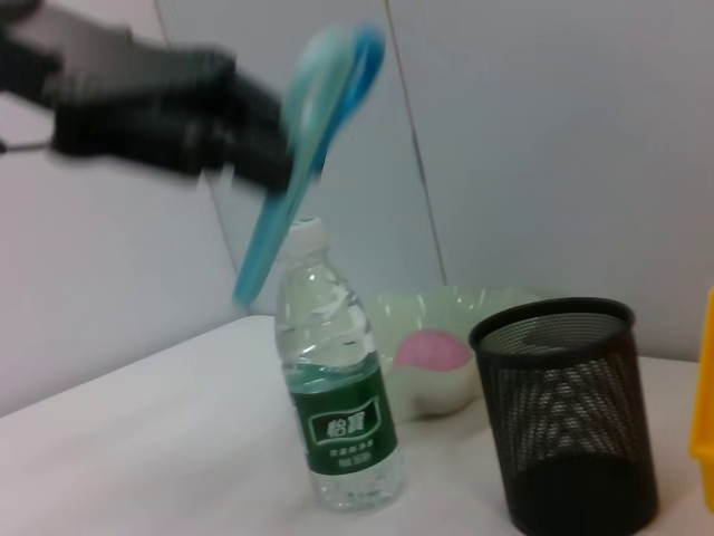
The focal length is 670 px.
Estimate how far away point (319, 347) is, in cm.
38.8
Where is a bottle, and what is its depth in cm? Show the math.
Pixel: (324, 332)
Edges: (295, 222), (366, 507)
Span in pixels = sqrt((366 - 295)^2 + (507 - 222)^2) = 294 px
Physical span ≈ 17.6 cm
Distance from the camera = focal length * physical span / span in pixels = 670 * 17.6 / 294 = 40.1 cm
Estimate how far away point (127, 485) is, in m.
0.528
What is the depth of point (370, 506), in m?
0.410
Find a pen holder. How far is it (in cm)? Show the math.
Pixel: (559, 369)
Edges: (493, 430), (644, 410)
Span in pixels = sqrt((644 - 493)^2 + (430 - 410)^2) = 152 px
Physical span ≈ 7.4 cm
Distance from the camera = focal length * physical span / span in pixels = 670 * 7.4 / 152 = 32.6 cm
